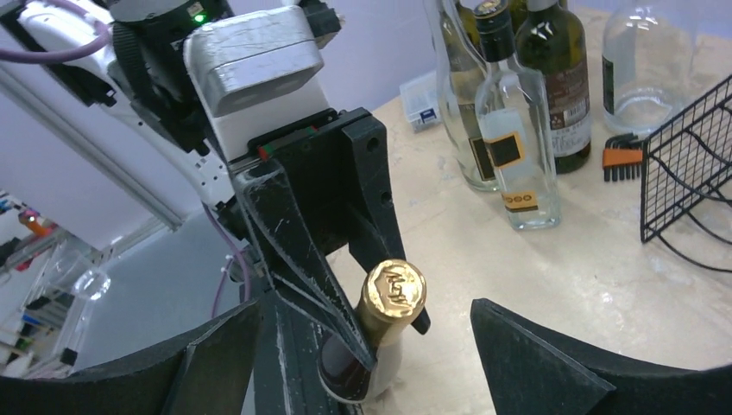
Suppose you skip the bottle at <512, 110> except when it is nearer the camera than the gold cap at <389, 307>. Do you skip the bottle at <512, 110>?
yes
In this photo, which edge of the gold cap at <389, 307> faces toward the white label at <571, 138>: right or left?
right
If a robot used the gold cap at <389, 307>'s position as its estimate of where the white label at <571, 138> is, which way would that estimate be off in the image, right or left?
left
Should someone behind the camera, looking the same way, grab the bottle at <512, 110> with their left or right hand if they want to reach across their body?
left
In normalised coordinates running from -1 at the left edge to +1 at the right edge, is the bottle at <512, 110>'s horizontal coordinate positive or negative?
positive
